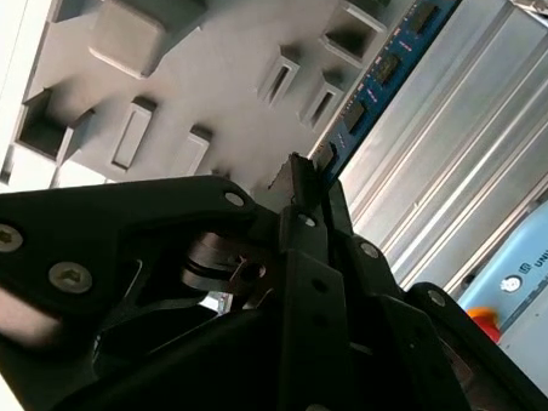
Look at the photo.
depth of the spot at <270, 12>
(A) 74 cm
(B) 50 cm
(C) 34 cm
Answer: (C)
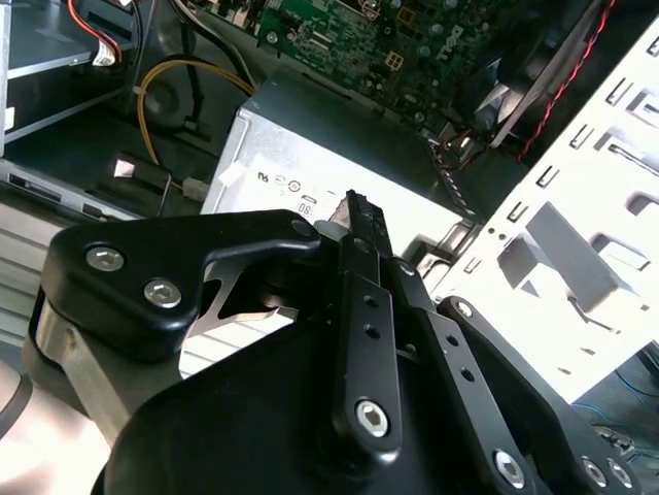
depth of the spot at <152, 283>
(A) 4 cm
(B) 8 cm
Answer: (B)
